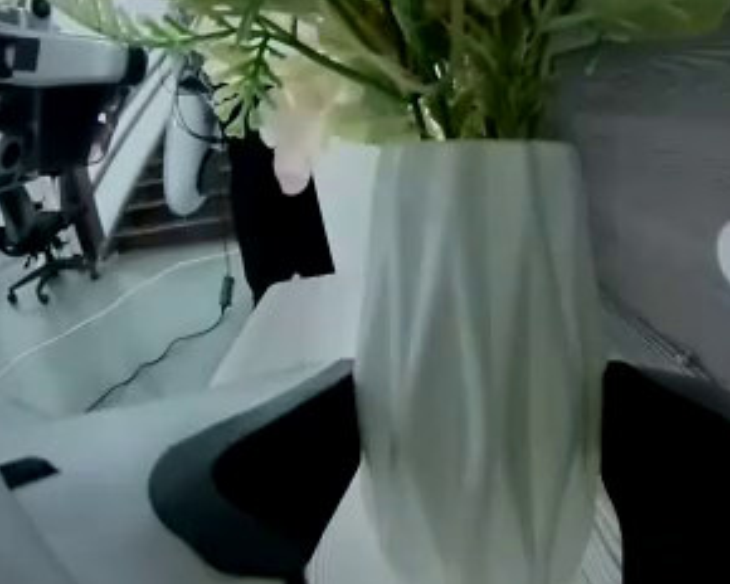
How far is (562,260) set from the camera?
0.233 feet

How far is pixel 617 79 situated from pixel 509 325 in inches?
12.16

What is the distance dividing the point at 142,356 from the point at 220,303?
0.381 meters

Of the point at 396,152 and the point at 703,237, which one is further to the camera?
the point at 703,237

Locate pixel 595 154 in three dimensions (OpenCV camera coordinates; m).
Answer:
(0.232, -0.134, 0.321)

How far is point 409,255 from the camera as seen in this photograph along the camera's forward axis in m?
0.077

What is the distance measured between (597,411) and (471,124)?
0.072 meters

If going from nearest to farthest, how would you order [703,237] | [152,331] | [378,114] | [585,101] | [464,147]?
1. [464,147]
2. [378,114]
3. [703,237]
4. [585,101]
5. [152,331]

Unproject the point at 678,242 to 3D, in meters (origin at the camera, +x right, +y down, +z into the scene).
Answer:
(0.245, -0.027, 0.235)

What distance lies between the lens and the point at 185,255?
2.400 metres

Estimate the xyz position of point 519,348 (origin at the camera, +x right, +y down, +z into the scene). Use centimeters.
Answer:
(3.0, 1.2, 7.4)

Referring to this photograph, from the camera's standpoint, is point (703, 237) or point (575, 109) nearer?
point (703, 237)

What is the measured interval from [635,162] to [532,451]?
303 mm

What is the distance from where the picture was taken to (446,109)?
0.077m

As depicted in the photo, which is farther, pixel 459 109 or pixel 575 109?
pixel 575 109

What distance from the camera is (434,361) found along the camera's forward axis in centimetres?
7.8

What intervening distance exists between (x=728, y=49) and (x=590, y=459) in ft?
0.779

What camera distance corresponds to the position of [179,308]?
1.741 meters

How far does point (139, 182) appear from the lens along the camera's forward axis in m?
3.102

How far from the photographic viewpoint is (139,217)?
9.408 ft

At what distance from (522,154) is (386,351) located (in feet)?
0.163

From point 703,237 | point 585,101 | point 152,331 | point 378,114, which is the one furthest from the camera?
point 152,331

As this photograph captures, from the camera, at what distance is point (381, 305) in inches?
3.28
